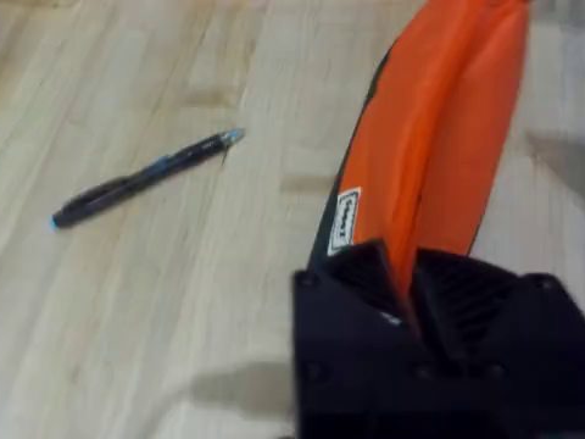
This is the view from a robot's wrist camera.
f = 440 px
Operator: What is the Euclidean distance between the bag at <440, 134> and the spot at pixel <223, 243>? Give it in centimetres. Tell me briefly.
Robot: Approximately 15.0 centimetres.
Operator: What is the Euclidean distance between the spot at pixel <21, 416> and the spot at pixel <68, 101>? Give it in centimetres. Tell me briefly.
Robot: Approximately 23.1 centimetres.
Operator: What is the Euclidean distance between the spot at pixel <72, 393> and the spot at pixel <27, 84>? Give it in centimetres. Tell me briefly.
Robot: Approximately 25.4 centimetres.
